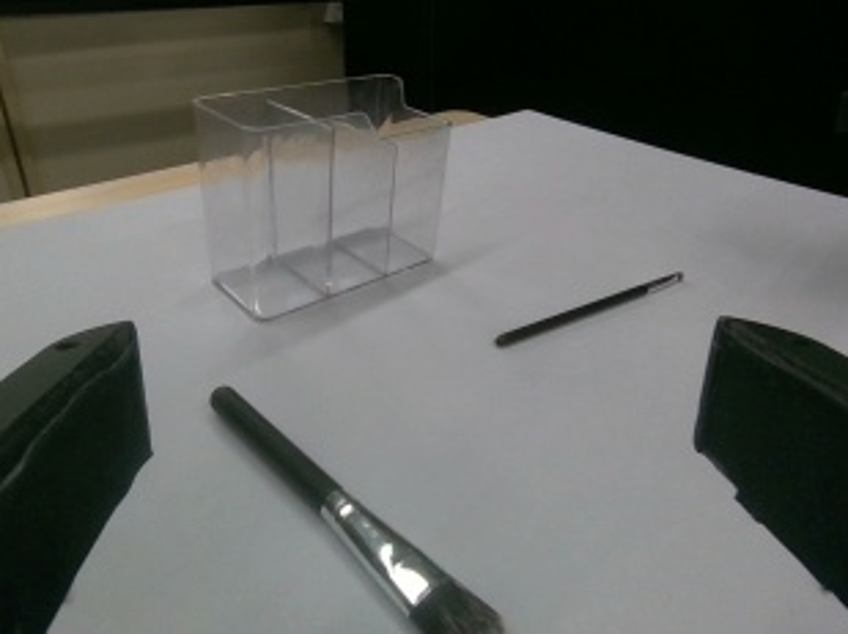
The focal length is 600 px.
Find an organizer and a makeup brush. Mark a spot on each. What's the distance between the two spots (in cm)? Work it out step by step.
Organizer: at (325, 157), depth ≈ 28.0 cm
Makeup brush: at (437, 602), depth ≈ 17.4 cm
Offset across the image ≈ 16.1 cm
Depth offset = 28.0 - 17.4 = 10.6 cm
Straight-line distance = sqrt(offset across the image^2 + depth offset^2) = sqrt(16.1^2 + 10.6^2) = 19.3 cm
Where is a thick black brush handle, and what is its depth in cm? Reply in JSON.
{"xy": [303, 476], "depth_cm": 21.1}
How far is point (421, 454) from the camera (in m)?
0.23
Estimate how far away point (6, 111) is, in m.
1.29
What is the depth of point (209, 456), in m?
0.23
